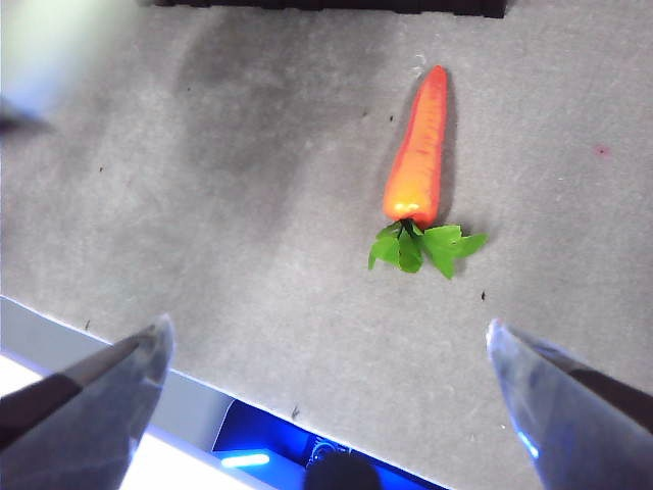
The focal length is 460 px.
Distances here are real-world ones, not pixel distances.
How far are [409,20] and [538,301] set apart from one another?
0.27m

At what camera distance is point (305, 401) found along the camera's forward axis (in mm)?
346

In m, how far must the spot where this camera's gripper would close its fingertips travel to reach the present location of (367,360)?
0.22

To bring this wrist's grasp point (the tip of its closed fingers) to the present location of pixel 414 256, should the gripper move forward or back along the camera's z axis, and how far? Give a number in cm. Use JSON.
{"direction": "forward", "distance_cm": 19.1}

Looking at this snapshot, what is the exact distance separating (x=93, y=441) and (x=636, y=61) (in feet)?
1.33

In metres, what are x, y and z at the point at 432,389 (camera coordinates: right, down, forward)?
(0.068, 0.102, 0.322)

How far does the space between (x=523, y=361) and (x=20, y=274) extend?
506mm

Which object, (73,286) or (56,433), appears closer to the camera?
(56,433)

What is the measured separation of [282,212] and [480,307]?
0.586 feet

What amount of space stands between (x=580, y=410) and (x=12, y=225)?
1.830ft

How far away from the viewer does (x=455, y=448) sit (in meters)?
0.31

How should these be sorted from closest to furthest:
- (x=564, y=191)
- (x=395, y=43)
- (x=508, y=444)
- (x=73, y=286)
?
(x=508, y=444) < (x=564, y=191) < (x=395, y=43) < (x=73, y=286)

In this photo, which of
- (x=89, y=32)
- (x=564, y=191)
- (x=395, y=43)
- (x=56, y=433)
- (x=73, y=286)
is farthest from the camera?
(x=89, y=32)

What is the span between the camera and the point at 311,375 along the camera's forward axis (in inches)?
13.78

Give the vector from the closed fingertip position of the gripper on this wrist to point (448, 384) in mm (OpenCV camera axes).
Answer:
(79, 72, 186)

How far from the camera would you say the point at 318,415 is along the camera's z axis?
0.34 m

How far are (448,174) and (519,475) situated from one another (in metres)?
0.21

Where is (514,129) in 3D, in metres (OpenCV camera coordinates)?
(0.138, -0.088, 0.355)

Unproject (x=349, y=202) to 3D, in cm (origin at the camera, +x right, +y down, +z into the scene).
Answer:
(1.2, -3.4, 38.0)

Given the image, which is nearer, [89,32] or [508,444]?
[508,444]

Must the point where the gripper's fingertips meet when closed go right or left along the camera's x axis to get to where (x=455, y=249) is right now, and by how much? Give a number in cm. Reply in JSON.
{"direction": "right", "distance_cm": 8.3}

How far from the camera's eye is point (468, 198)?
1.150ft

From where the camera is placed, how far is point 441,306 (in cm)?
33.5

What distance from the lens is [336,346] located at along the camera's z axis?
1.150 ft

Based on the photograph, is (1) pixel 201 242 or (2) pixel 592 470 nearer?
(2) pixel 592 470

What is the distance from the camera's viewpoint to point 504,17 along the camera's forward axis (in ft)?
1.26

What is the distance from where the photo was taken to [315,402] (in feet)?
1.13
